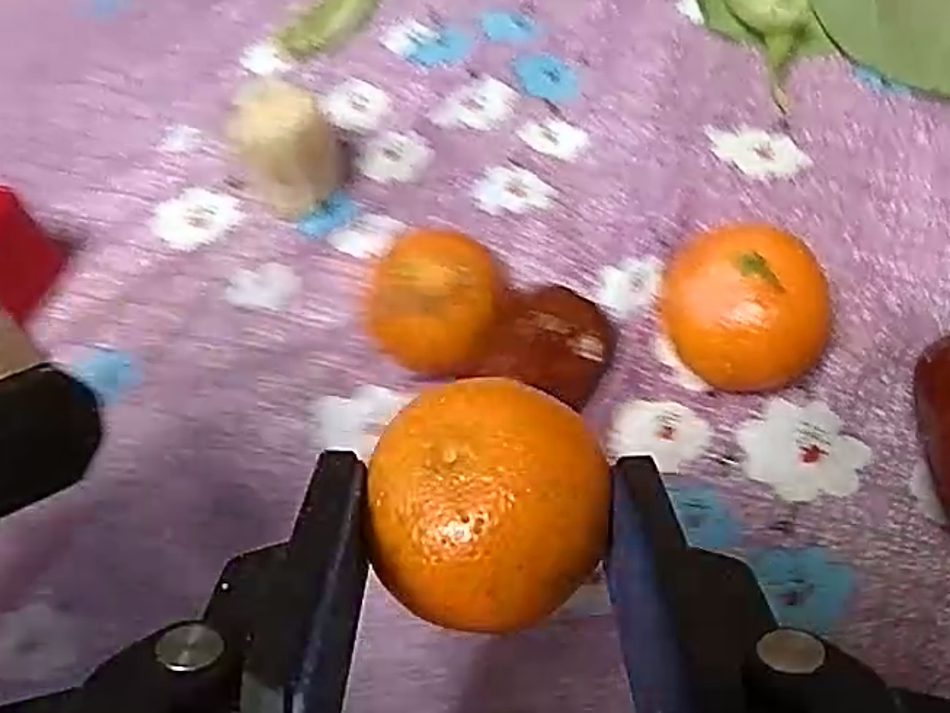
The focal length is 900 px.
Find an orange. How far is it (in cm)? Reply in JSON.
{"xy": [488, 504], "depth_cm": 10.5}
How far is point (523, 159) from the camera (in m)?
0.25
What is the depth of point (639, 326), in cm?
20.5
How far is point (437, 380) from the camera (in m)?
0.21
